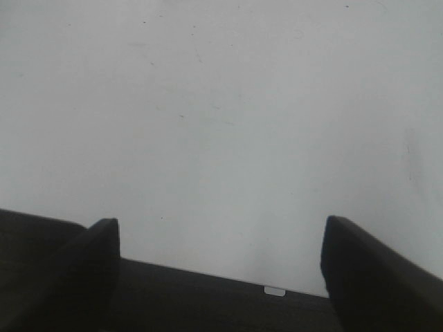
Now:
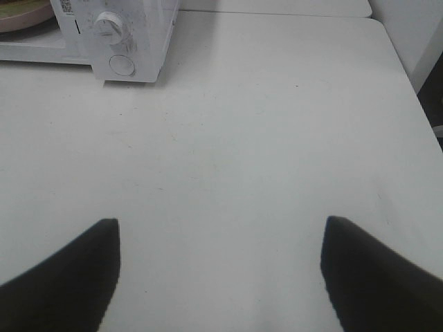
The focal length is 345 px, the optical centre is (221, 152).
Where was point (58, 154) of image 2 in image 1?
[79, 64]
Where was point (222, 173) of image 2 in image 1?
[248, 106]
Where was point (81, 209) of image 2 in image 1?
[103, 128]
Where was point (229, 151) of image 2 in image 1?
[258, 80]
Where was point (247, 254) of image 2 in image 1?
[262, 193]
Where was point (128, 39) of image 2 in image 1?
out of view
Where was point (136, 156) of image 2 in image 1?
[159, 76]
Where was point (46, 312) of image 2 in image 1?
on the gripper
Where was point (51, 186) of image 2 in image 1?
[73, 99]
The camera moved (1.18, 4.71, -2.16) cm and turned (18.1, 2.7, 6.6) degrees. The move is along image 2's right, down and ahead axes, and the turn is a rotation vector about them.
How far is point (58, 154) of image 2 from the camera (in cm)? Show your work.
Same point in image 1: (79, 64)
Lens distortion: small
With the camera's turn undone = (79, 64) rotated by (-18.1, -2.7, -6.6) degrees = (60, 192)
Parallax in y = 192 - 154 = 38 px
Pixels from centre = 192 - 152 = 40 px
Depth = (focal length * move down - pixels from centre * move ahead) / parallax = (345 * 4.71 - 40 * (-2.16)) / 38 = (1624.95 - (-86.4)) / 38 = 1711.35 / 38 = 45.0 cm
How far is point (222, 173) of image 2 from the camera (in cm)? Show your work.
Same point in image 1: (248, 106)
Lens distortion: small
With the camera's turn undone = (248, 106) rotated by (-18.1, -2.7, -6.6) degrees = (233, 214)
Parallax in y = 214 - 173 = 41 px
Pixels from centre = 214 - 152 = 62 px
Depth = (focal length * move down - pixels from centre * move ahead) / parallax = (345 * 4.71 - 62 * (-2.16)) / 41 = (1624.95 - (-133.92)) / 41 = 1758.87 / 41 = 42.9 cm
